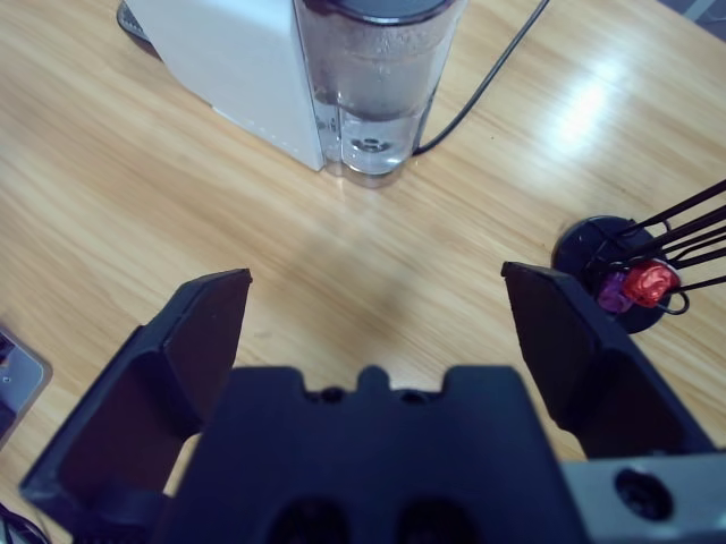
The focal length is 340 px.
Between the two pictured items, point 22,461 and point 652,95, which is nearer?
point 22,461

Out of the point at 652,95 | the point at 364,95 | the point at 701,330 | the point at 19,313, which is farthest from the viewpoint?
the point at 652,95

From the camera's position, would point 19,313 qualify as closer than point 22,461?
No

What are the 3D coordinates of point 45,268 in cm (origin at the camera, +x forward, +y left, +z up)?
(29.3, 29.0, 1.8)

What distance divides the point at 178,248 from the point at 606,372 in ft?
1.062

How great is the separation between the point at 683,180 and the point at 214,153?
0.467 meters

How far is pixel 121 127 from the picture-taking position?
1.059 ft

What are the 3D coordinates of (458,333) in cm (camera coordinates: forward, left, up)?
(29.6, -7.6, -4.0)

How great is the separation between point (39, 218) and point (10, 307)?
0.275ft

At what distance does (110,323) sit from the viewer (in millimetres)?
286

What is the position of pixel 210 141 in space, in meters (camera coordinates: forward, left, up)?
(0.323, 0.156, 0.142)

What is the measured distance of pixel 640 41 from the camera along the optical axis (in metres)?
0.368

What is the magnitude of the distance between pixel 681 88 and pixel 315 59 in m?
0.417

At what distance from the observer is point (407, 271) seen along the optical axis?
1.002ft

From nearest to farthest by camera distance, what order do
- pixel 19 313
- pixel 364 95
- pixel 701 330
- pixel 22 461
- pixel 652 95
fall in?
1. pixel 364 95
2. pixel 22 461
3. pixel 19 313
4. pixel 701 330
5. pixel 652 95

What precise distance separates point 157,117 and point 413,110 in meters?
0.261

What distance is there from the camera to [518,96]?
346 millimetres

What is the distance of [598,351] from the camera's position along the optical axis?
0.254ft

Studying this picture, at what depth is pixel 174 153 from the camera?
12.58 inches

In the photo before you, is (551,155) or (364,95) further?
(551,155)

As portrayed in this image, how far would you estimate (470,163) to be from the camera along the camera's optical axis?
0.329m

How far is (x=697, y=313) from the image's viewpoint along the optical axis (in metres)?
0.309

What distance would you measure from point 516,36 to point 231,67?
300 mm
